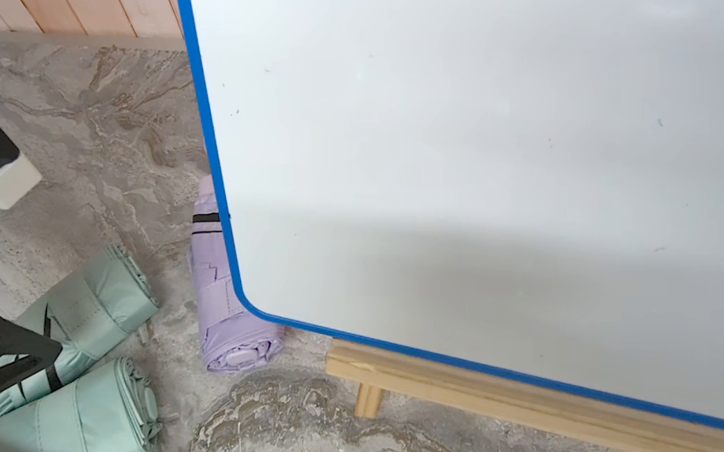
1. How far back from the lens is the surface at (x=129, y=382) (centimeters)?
About 31.2cm from the camera.
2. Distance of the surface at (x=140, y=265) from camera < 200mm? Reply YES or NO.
NO
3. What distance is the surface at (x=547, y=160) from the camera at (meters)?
Depth: 0.187m.
